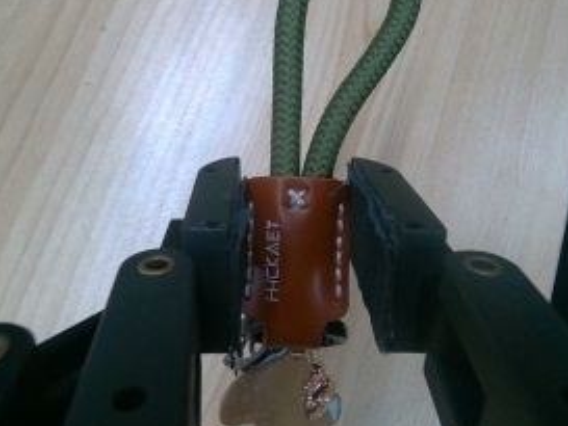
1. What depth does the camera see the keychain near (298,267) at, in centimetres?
9.2 cm
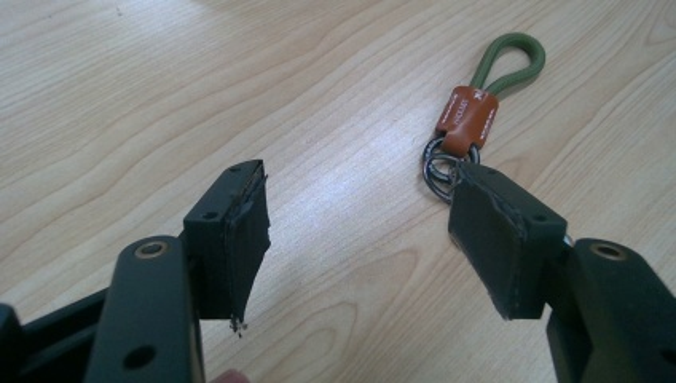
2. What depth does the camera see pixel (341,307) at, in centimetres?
14.9 cm
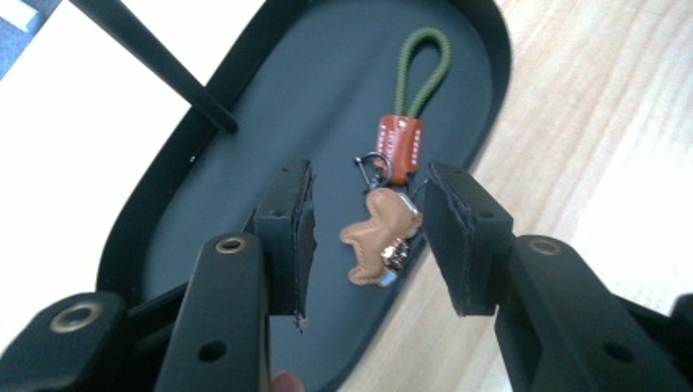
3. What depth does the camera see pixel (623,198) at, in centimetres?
20.5 cm
